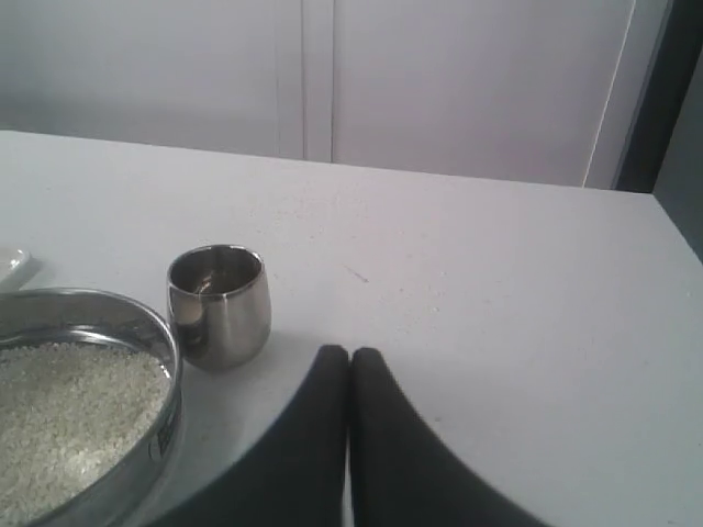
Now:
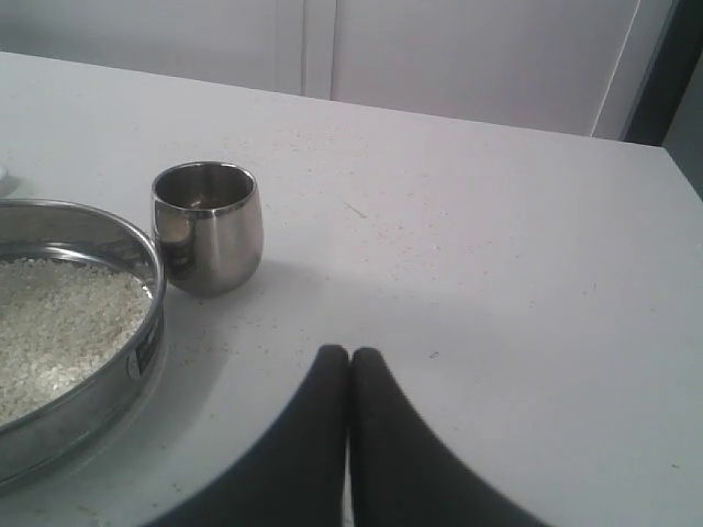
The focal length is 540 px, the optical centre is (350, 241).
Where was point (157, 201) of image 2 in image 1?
[172, 287]
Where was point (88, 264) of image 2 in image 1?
[109, 345]
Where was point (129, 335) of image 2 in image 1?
[149, 416]
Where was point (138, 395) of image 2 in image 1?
[159, 475]
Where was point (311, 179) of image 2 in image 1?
[315, 245]
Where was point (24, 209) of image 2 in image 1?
[50, 297]
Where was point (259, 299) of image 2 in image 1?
[270, 370]
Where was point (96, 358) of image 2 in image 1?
[119, 440]
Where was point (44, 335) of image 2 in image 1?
[71, 419]
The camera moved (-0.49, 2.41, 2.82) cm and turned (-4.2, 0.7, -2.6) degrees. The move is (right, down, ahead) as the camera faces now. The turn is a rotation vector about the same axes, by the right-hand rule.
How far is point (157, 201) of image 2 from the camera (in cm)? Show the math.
In image 1: (172, 287)
Lens distortion: small
With the camera's turn undone = (172, 287) rotated by (4.2, -0.7, 2.6) degrees = (164, 239)
Disparity in y = 239 - 201 = 38 px
Pixels from centre = 239 - 241 = -2 px
Depth = (focal length * move down - pixels from centre * move ahead) / disparity = (540 * 2.41 - (-2) * 2.82) / 38 = (1301.4 - (-5.64)) / 38 = 1307.04 / 38 = 34.4 cm
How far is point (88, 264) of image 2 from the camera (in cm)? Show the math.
In image 1: (109, 345)
Lens distortion: small
With the camera's turn undone = (109, 345) rotated by (4.2, -0.7, 2.6) degrees = (100, 294)
Disparity in y = 294 - 264 = 30 px
Pixels from centre = 294 - 241 = 53 px
Depth = (focal length * move down - pixels from centre * move ahead) / disparity = (540 * 2.41 - 53 * 2.82) / 30 = (1301.4 - 149.46) / 30 = 1151.94 / 30 = 38.4 cm
